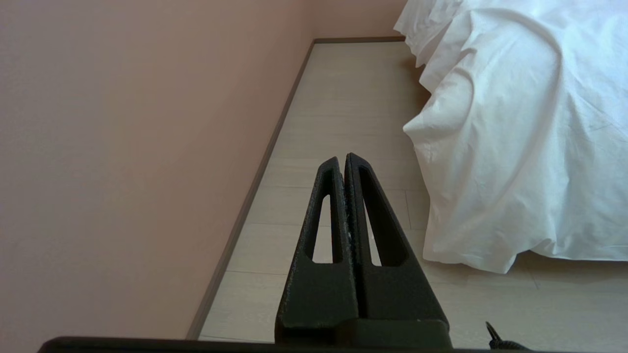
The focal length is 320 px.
From the camera, how far is point 208,37? Answer: ~82.3 cm
So how far is point 363,80 from point 208,37? Answer: ~138.2 cm
For point 556,38 and point 335,83, which is farther from the camera? Answer: point 335,83
whether point 533,218 is farther from the viewer than point 351,113
Reply YES or NO. Answer: NO
I want to know how far point 591,267 is from the camera. Answer: ~86.0 cm
At what distance from the camera does point 363,80 appear? Answer: ~204.5 cm
